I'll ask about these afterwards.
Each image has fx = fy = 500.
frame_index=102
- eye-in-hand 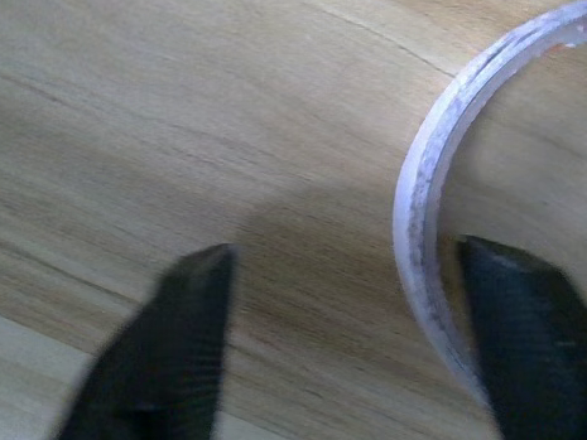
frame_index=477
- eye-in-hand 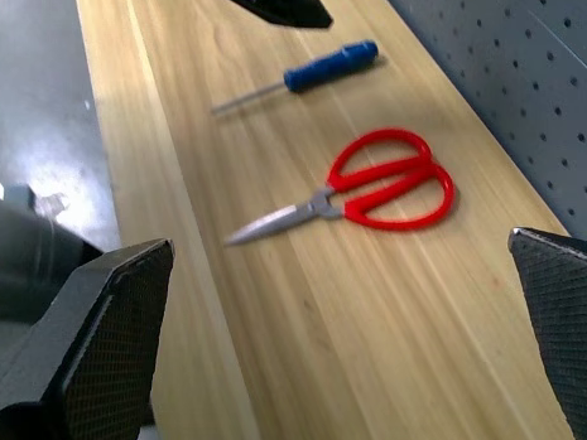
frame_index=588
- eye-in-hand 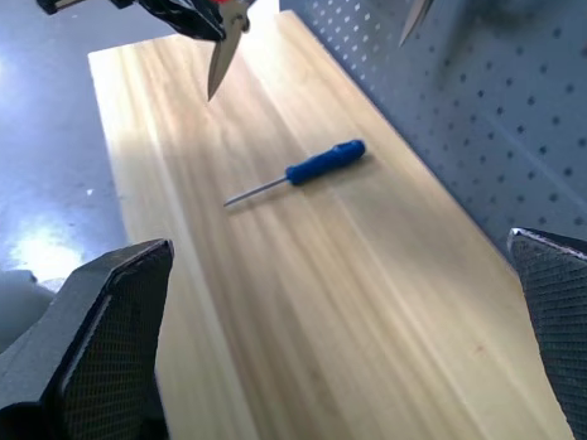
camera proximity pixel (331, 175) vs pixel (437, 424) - Pixel (437, 424)
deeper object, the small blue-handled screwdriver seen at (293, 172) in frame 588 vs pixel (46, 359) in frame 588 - The small blue-handled screwdriver seen at (293, 172) in frame 588
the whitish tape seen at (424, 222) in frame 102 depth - 9 cm
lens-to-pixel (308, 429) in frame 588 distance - 32 cm
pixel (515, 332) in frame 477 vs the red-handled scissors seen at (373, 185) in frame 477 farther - The red-handled scissors seen at (373, 185) in frame 477
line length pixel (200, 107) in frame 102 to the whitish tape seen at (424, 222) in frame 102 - 5 cm
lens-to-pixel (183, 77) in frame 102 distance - 10 cm
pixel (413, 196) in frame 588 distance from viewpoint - 47 cm
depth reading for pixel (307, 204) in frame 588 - 46 cm
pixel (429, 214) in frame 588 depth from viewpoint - 45 cm
